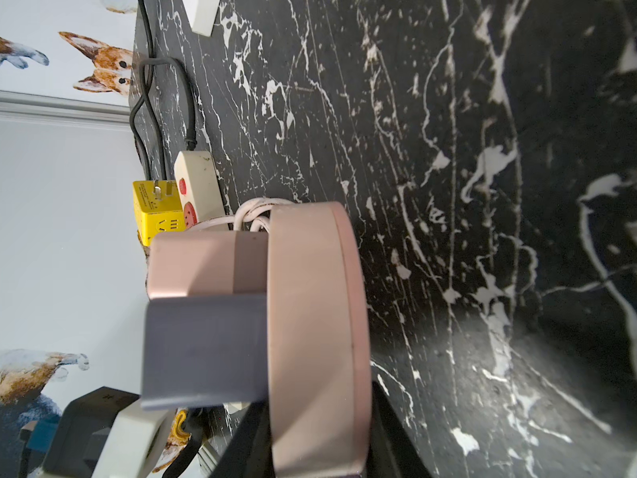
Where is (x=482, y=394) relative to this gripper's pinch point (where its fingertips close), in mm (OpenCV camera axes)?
(65, 7, 12)

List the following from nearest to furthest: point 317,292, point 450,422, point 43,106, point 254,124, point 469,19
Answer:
point 317,292 < point 469,19 < point 450,422 < point 254,124 < point 43,106

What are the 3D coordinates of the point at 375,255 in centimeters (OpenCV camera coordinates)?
(3.0, 0.8, 13.9)

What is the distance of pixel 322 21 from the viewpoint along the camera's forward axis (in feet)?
0.479

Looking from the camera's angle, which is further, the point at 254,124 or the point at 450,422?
the point at 254,124

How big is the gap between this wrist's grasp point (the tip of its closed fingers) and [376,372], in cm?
6.6

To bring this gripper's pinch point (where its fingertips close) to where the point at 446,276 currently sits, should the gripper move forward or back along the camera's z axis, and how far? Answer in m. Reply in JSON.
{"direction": "forward", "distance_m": 0.017}

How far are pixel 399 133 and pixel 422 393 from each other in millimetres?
115

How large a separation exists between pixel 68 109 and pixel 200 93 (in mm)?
535

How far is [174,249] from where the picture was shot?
93 mm

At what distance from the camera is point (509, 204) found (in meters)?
0.092

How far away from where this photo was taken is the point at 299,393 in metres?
0.068

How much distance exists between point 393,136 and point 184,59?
30.8cm

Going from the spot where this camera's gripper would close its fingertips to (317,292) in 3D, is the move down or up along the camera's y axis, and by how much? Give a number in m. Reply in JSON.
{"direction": "up", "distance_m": 0.038}

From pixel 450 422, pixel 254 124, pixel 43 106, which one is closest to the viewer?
pixel 450 422

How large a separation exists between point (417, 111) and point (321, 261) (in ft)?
0.259

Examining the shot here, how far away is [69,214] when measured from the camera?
58.4 cm

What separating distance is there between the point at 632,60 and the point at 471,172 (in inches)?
1.74

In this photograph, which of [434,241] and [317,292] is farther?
[434,241]

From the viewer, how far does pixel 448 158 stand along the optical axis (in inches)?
4.15

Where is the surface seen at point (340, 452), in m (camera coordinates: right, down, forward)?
(0.006, 0.053, 0.071)

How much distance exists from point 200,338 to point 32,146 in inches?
30.54

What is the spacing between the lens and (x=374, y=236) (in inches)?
5.44

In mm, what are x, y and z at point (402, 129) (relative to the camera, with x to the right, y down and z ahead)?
(37, -45, 119)

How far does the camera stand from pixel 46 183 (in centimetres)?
57.2

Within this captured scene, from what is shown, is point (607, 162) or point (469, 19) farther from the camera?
point (469, 19)

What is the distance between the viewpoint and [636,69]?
68mm
